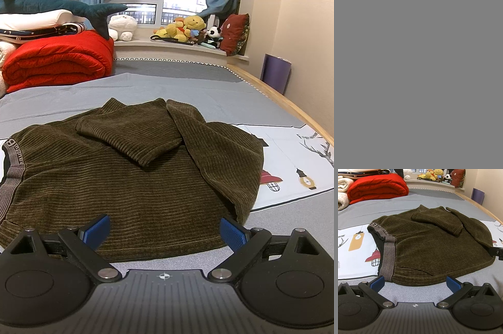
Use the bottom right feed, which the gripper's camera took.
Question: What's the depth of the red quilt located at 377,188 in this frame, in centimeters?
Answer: 64.6 cm

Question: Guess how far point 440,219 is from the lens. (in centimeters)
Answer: 45.8 cm

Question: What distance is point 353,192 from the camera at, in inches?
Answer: 23.1 in

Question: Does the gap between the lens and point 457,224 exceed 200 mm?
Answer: Yes

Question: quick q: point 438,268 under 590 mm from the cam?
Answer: Yes

